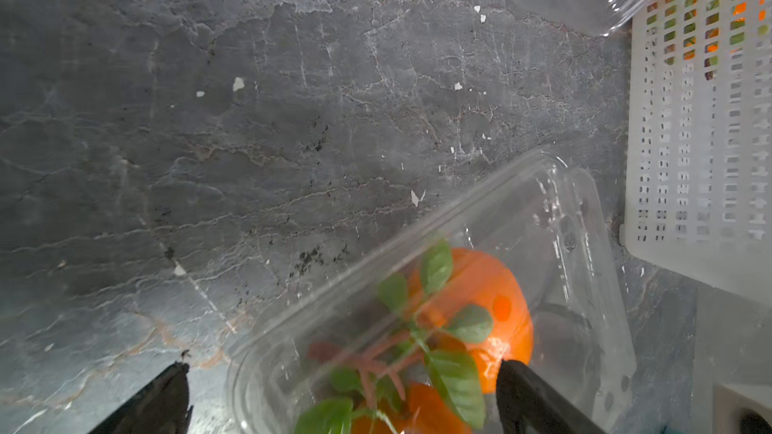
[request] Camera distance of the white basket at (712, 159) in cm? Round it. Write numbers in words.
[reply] twenty-five centimetres
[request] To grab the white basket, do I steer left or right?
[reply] right
